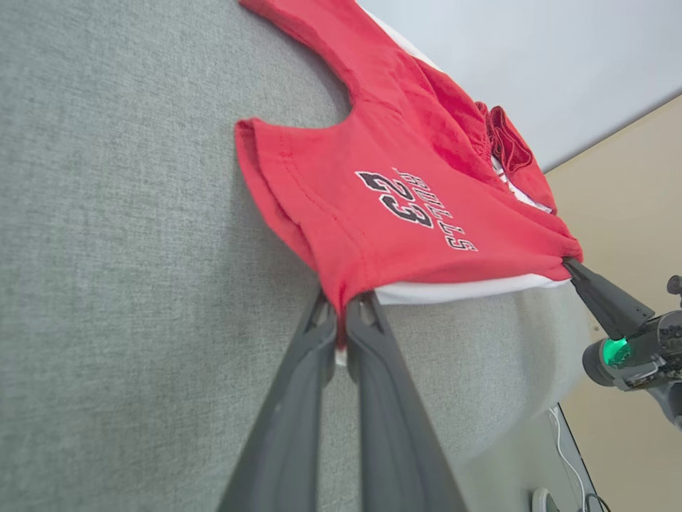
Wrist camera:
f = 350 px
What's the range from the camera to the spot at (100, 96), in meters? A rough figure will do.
Approximately 0.13 m.
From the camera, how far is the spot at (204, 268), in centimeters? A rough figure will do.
Approximately 14 cm.
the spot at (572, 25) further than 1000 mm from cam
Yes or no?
No.
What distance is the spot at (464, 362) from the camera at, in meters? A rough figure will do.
Approximately 0.25 m.
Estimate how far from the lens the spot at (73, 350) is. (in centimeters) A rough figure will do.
Approximately 10 cm.
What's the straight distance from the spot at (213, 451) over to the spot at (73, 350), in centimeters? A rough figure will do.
Approximately 6 cm.
